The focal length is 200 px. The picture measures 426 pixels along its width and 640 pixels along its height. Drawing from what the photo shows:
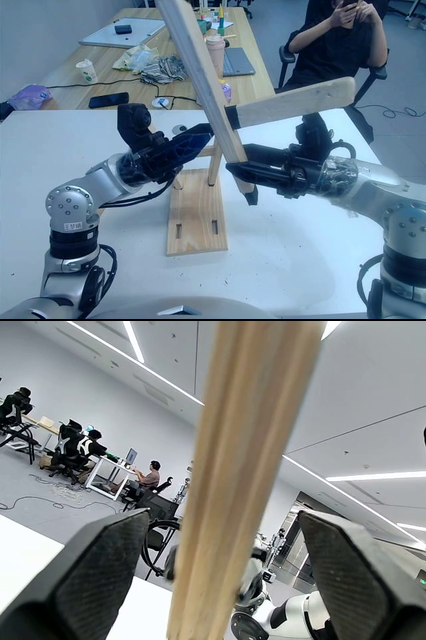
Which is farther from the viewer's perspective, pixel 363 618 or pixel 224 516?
pixel 224 516

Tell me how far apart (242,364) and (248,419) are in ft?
0.057

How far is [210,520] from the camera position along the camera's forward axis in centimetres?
8.5

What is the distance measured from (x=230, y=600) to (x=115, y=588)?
0.054 m

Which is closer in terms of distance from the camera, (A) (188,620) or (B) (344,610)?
(B) (344,610)

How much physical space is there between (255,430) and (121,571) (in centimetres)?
7.0

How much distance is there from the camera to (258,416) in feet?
0.232

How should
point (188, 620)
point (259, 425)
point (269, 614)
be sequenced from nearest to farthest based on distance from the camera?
1. point (259, 425)
2. point (188, 620)
3. point (269, 614)

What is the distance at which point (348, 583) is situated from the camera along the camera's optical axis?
0.061 metres

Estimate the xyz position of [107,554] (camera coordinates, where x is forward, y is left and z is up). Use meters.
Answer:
(0.066, 0.036, -0.019)

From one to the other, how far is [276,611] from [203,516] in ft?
1.169

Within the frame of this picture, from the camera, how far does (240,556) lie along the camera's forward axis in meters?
0.090

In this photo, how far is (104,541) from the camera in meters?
0.064

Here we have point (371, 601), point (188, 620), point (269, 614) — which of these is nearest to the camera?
point (371, 601)

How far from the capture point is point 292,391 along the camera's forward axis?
7.0cm

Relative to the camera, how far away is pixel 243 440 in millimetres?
73

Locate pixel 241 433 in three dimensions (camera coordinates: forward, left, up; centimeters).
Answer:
(7.2, -0.8, 2.3)

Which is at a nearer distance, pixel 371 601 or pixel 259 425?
pixel 371 601

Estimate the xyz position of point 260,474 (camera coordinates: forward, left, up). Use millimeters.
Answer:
(78, -15, 8)

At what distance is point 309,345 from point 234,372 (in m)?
0.025

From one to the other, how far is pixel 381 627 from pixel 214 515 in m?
0.060

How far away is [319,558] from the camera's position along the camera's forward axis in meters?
0.076

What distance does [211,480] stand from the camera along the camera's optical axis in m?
0.081
